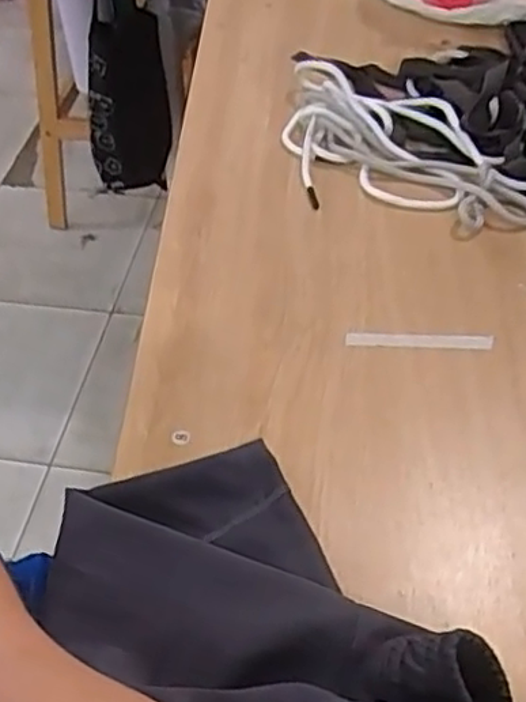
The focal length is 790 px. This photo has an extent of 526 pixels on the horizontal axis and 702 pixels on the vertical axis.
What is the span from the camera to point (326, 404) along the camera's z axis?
0.511m

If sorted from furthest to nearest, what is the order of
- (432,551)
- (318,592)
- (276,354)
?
(276,354), (432,551), (318,592)

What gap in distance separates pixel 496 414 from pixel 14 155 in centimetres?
186.9

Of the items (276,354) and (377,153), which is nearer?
(276,354)

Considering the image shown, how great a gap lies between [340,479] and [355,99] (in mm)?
385

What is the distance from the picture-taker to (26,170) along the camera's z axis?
2079mm

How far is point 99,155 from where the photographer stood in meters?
1.367

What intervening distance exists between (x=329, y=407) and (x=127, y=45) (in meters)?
1.005

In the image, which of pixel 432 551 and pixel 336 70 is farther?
pixel 336 70

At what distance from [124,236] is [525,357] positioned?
1.442 meters

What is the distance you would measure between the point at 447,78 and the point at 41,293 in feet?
3.938

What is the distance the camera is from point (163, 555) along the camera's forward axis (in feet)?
1.364

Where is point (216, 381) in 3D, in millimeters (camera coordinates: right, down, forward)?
(-31, 22, 521)

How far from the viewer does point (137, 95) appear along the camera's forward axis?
4.454 ft

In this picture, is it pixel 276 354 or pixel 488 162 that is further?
pixel 488 162

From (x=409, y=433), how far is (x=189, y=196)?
280mm

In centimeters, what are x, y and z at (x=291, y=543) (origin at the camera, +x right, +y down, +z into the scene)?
(1.6, 10.7, 42.3)

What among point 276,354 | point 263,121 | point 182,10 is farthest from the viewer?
point 182,10

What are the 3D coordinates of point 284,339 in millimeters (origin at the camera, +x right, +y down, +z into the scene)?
(15, -5, 545)

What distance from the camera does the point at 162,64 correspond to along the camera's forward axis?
4.497 ft

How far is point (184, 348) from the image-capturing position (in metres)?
0.548

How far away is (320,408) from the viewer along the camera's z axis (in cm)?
50.6

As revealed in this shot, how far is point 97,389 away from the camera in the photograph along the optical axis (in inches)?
59.39
